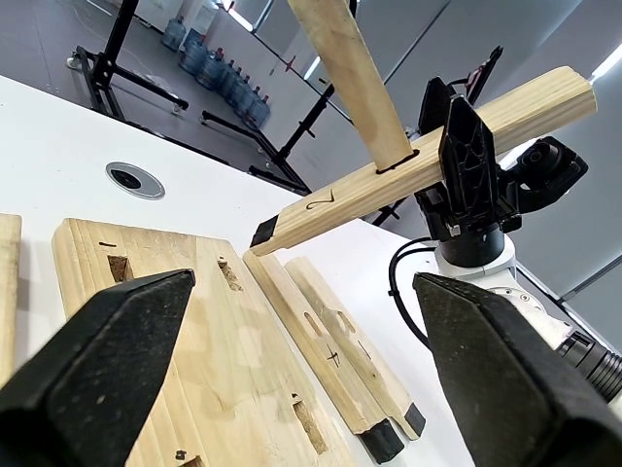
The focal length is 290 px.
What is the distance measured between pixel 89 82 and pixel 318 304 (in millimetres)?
2255

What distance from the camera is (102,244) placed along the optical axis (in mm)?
202

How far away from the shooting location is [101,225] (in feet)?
0.697

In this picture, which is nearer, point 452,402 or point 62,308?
point 452,402

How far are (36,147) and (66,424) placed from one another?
32.1cm

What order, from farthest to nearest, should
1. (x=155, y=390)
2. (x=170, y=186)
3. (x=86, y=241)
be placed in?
(x=170, y=186), (x=86, y=241), (x=155, y=390)

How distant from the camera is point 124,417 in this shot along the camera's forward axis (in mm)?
61

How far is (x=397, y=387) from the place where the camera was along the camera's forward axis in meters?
0.324

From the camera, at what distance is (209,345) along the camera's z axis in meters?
0.199

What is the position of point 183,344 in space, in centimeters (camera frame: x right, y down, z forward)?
(-8.1, 5.7, 18.7)

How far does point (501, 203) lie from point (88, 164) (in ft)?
1.200

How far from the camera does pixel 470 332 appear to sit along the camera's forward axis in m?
0.068

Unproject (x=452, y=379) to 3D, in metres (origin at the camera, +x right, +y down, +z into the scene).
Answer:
(0.036, 0.032, 0.075)

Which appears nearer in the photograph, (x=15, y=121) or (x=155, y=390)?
(x=155, y=390)

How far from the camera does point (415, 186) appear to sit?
0.688 feet

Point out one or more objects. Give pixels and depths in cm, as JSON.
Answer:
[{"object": "raised leg", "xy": [340, 196], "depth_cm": 23.0}]

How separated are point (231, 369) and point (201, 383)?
0.025m

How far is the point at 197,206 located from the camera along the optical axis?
1.196 feet
